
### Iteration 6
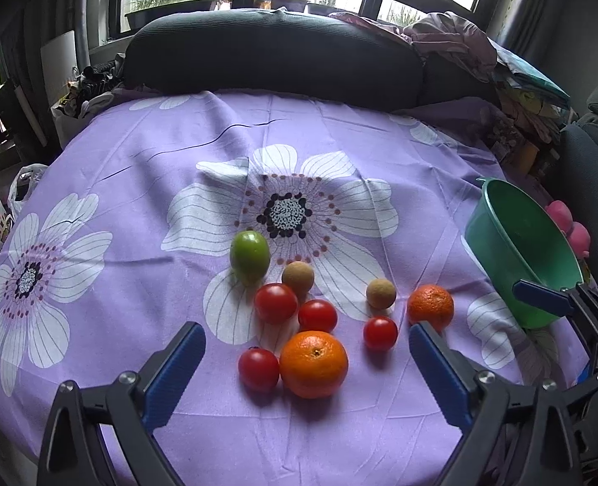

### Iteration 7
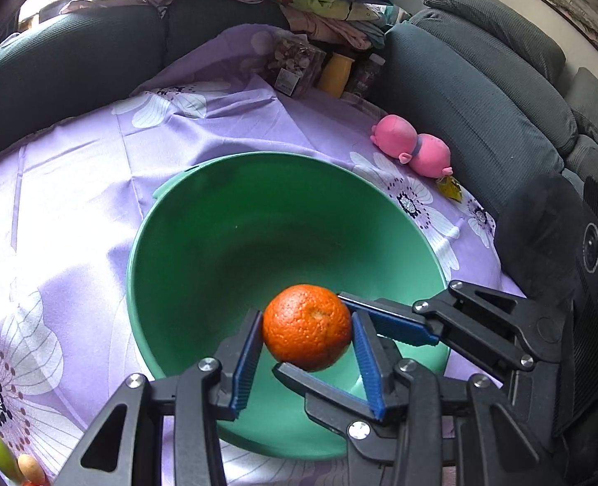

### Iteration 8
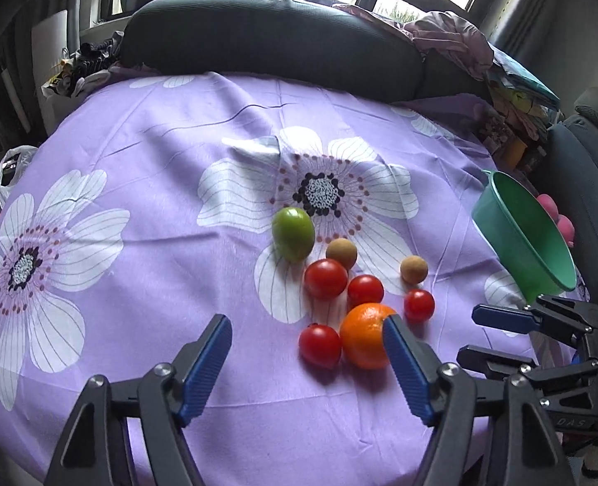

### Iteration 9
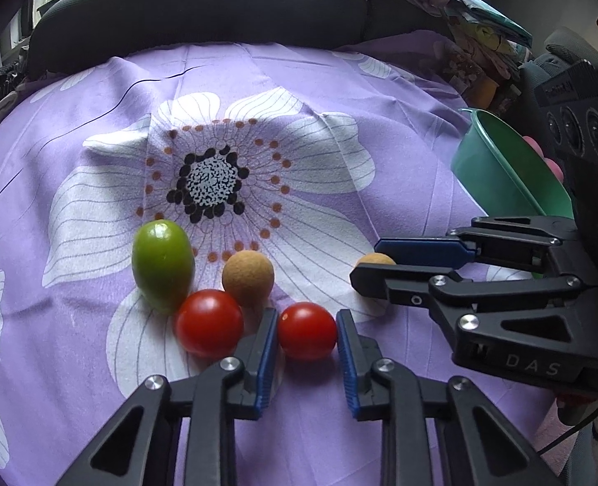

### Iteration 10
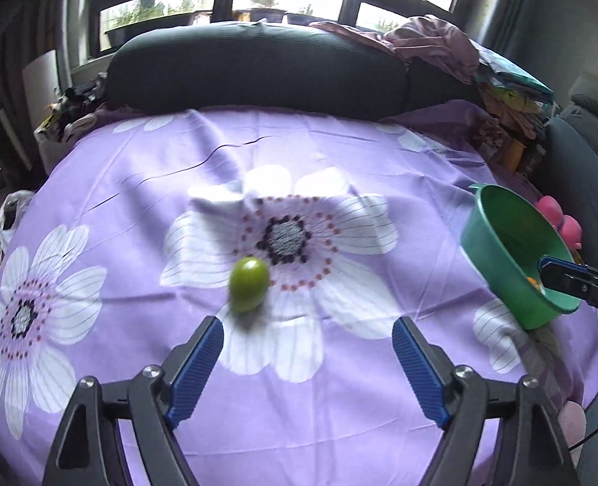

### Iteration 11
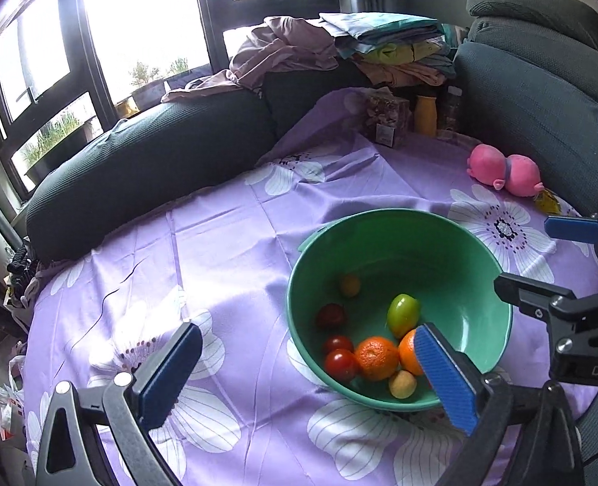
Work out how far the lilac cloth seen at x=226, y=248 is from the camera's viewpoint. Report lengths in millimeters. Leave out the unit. 376
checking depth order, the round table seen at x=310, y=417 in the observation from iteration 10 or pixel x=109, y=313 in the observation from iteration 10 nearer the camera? round table seen at x=310, y=417 in the observation from iteration 10
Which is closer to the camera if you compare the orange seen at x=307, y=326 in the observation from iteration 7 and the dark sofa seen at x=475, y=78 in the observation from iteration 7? orange
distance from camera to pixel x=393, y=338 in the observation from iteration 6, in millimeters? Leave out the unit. 171
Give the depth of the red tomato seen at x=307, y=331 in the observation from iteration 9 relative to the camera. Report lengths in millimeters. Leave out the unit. 101
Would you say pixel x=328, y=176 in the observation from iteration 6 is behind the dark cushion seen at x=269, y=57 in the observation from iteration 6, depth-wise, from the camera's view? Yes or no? no
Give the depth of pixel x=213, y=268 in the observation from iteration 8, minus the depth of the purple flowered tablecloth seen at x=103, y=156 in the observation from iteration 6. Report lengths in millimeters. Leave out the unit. -124
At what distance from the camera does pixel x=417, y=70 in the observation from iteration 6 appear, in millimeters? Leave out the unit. 480
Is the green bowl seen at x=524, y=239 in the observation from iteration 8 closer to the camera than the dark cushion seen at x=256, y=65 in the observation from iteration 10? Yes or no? yes
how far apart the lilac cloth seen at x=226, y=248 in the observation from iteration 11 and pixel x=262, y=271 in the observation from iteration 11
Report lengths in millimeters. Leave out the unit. 83
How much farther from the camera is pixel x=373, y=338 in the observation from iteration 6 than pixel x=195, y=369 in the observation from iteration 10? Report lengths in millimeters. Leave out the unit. 93
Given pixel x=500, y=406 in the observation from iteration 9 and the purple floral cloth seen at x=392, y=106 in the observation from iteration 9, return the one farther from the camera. purple floral cloth seen at x=392, y=106 in the observation from iteration 9
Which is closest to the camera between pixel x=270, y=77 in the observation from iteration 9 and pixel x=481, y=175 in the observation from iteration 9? pixel x=481, y=175 in the observation from iteration 9
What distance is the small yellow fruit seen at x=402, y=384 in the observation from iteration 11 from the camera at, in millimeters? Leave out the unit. 182
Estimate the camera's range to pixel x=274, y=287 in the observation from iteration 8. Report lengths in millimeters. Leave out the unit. 176
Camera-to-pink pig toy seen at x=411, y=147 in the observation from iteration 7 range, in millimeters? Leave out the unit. 428
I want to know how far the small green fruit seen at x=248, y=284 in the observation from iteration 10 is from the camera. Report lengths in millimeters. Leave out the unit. 186
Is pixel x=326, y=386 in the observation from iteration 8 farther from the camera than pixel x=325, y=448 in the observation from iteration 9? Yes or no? yes
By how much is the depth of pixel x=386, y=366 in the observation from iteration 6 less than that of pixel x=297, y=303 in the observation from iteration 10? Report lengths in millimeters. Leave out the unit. 38
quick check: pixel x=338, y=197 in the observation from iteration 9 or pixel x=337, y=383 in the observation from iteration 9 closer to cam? pixel x=337, y=383 in the observation from iteration 9
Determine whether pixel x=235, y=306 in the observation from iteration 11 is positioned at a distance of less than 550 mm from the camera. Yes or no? yes
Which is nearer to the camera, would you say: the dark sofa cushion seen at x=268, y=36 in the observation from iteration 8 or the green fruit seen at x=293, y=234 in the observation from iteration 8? green fruit
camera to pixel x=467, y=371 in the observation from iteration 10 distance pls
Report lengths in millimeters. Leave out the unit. 63
